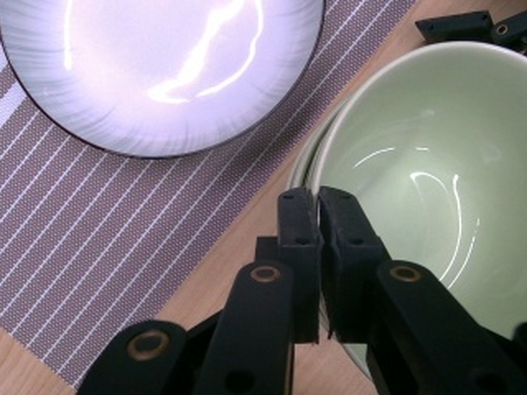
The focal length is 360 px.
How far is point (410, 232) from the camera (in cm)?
19.8
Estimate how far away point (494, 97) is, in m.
0.148
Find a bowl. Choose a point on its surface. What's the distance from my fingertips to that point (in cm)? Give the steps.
Where the fingertips would meet: at (309, 222), depth: about 11.4 cm
Bowl: at (152, 74), depth: about 21.8 cm
Ahead = object depth - fingertip depth = 21.8 - 11.4 = 10.4 cm
Right of the fingertips: about -8.7 cm
Down from the fingertips: about -8.3 cm
Straight-line distance = sqrt(ahead^2 + right^2 + down^2) = sqrt(10.4^2 + (-8.7)^2 + (-8.3)^2) = 15.9 cm
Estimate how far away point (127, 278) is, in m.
0.224
